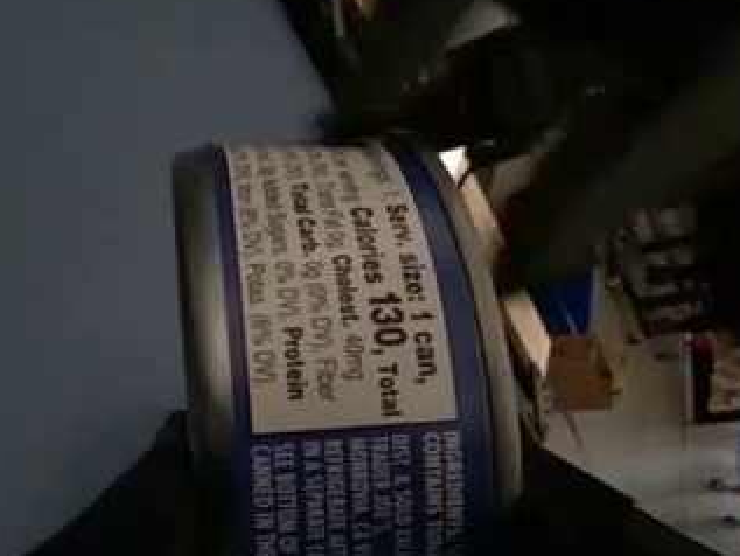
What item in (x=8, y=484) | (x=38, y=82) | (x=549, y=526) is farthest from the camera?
(x=38, y=82)

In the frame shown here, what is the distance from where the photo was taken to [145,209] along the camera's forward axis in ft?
1.301

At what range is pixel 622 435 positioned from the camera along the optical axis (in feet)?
13.931

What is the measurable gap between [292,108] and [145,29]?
140 mm

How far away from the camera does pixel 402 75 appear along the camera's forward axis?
11.1cm

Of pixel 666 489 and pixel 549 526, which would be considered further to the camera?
pixel 666 489

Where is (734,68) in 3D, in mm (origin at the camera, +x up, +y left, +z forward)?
(31, -54, 125)

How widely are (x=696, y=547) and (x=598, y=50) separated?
126 mm

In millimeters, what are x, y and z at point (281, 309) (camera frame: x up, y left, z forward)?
(-3, 10, 84)

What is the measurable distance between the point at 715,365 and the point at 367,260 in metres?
5.568

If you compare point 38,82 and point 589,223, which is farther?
point 38,82

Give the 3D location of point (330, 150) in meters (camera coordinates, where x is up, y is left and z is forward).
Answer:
(0.017, 0.006, 0.101)

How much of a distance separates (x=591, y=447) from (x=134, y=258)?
3.661 meters

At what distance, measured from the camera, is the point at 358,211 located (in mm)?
91

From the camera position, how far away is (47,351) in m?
0.326

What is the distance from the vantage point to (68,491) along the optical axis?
1.058ft

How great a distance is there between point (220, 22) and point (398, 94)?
0.408 meters

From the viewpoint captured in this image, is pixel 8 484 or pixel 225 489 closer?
pixel 225 489

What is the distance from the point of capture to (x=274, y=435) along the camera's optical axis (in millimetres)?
79

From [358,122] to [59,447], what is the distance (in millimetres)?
268

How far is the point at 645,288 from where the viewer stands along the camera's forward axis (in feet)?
15.994

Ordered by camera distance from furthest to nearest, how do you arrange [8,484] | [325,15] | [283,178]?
[325,15] > [8,484] > [283,178]

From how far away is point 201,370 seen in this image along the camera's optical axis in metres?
0.081
